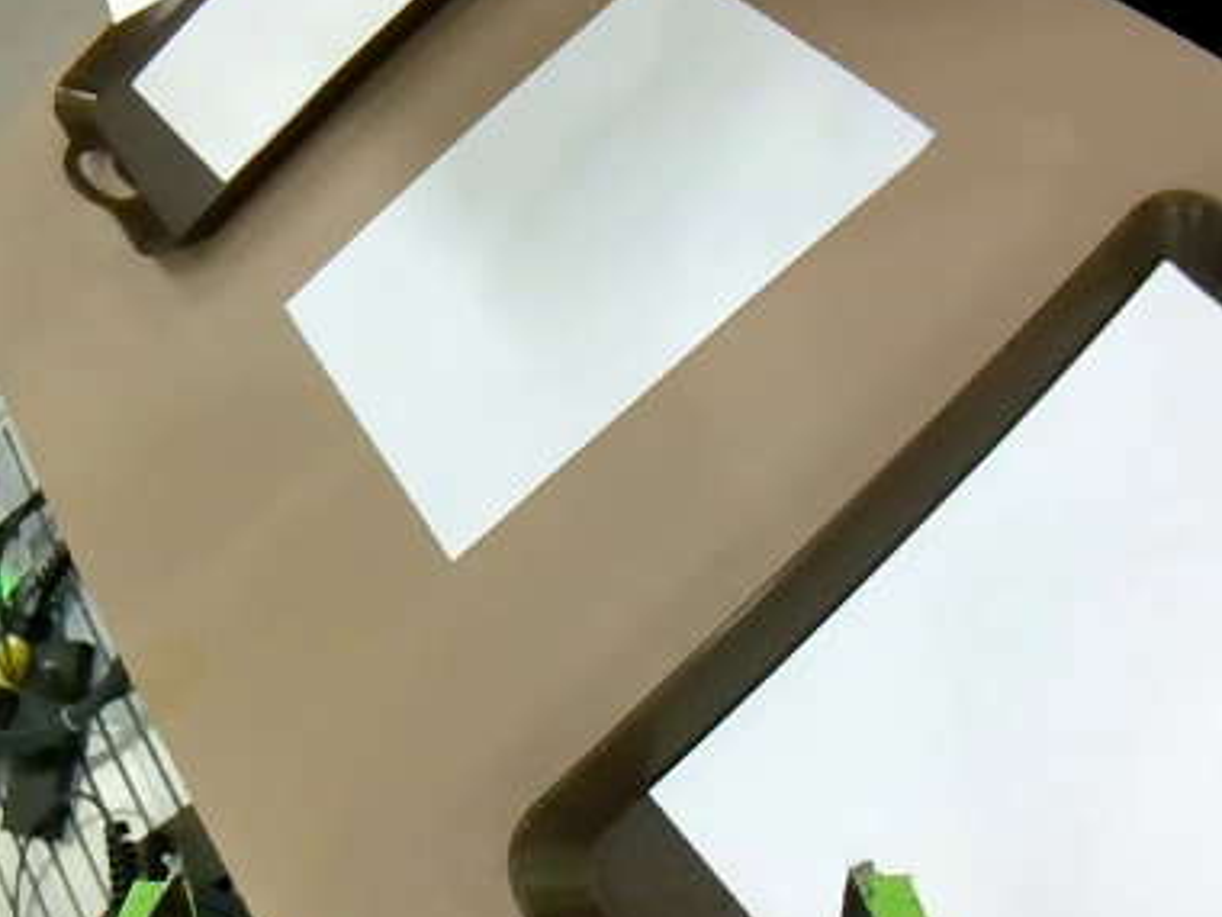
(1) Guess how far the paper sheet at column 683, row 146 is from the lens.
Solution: 54.5 centimeters.
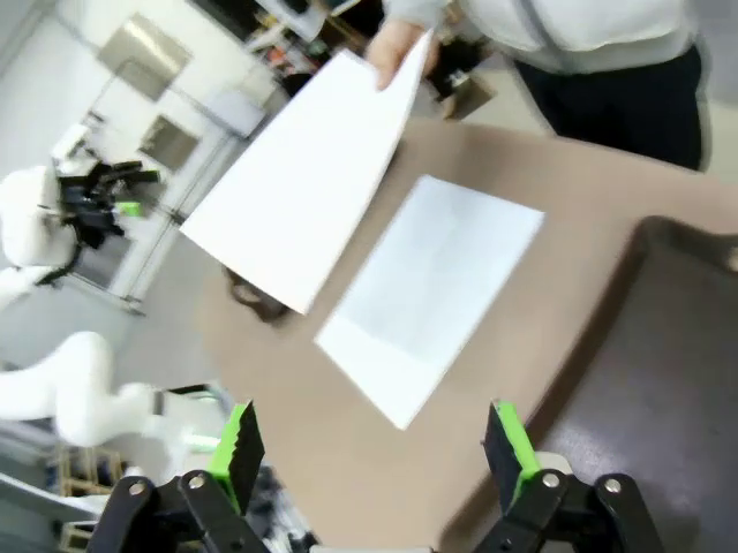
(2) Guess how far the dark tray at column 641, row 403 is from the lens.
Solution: 29.5 centimeters.
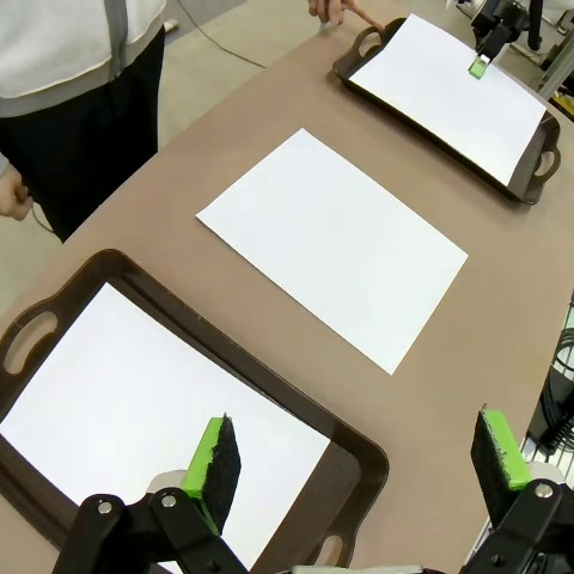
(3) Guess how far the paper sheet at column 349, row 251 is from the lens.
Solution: 53.0 centimeters.
